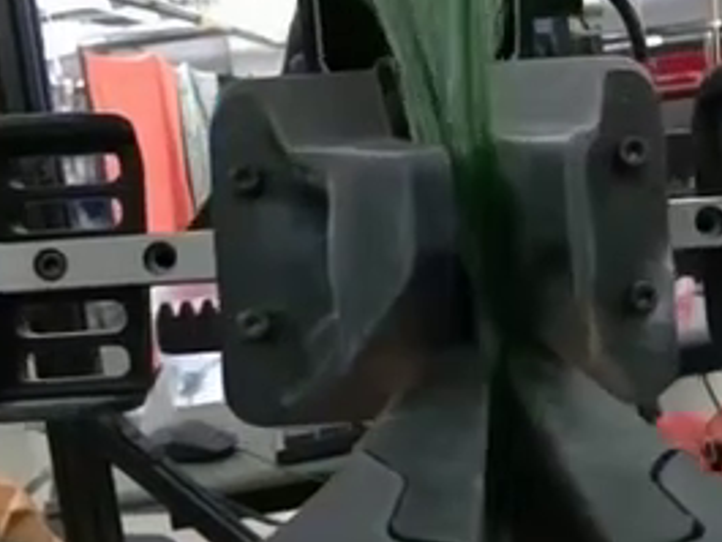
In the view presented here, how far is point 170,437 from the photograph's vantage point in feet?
3.614

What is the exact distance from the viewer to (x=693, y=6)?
4.862 meters

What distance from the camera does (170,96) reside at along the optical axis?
4683mm

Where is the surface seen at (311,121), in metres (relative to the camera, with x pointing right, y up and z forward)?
(-0.009, 0.027, 0.158)

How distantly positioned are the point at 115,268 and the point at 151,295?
11 mm

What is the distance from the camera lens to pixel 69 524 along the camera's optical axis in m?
0.711

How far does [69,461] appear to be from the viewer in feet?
2.288

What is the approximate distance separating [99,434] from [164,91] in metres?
4.150

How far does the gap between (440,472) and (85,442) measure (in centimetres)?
67.1

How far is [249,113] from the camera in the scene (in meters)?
0.163

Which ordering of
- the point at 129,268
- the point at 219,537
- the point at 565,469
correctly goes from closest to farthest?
the point at 565,469, the point at 129,268, the point at 219,537

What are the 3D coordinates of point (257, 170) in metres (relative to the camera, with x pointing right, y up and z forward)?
(-0.019, 0.019, 0.163)

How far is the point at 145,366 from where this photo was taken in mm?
177

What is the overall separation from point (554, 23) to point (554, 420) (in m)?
0.133

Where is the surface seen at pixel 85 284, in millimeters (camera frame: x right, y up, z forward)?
(-52, -2, 171)

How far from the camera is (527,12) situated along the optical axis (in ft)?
0.622

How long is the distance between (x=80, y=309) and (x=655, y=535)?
136 mm

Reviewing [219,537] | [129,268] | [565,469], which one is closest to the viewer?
[565,469]

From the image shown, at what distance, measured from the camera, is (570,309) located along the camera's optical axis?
0.358ft

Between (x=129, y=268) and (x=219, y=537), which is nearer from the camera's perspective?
(x=129, y=268)

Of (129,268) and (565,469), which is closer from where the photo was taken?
(565,469)
